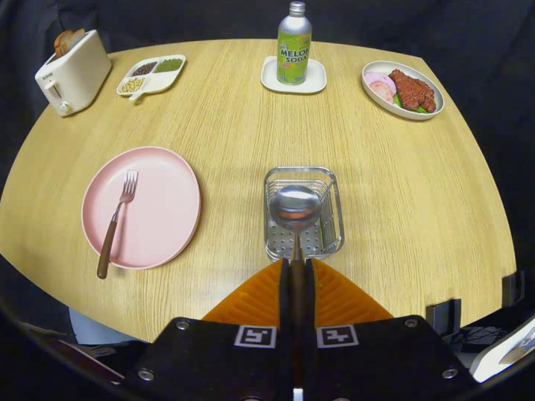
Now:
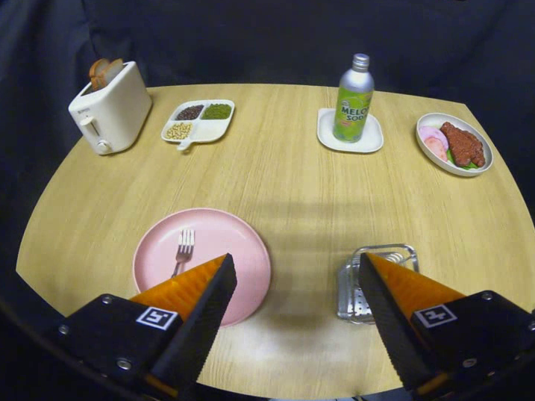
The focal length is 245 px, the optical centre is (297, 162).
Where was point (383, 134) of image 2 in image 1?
[327, 78]
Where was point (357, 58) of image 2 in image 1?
[293, 5]
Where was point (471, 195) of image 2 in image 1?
[418, 136]
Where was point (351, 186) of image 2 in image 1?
[289, 124]
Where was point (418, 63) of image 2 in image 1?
[371, 18]
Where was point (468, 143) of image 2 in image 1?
[418, 88]
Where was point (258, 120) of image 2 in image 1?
[207, 70]
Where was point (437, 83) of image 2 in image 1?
[393, 37]
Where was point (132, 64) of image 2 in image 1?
[93, 32]
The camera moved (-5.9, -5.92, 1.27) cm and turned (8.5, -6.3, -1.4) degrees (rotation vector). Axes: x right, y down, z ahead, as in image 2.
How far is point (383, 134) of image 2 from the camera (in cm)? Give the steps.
In image 1: (327, 78)
Lens distortion: too large to triangulate
Depth ≈ 50.1 cm
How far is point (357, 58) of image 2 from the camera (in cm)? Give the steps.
In image 1: (293, 5)
Lens distortion: too large to triangulate
Depth ≈ 34.7 cm
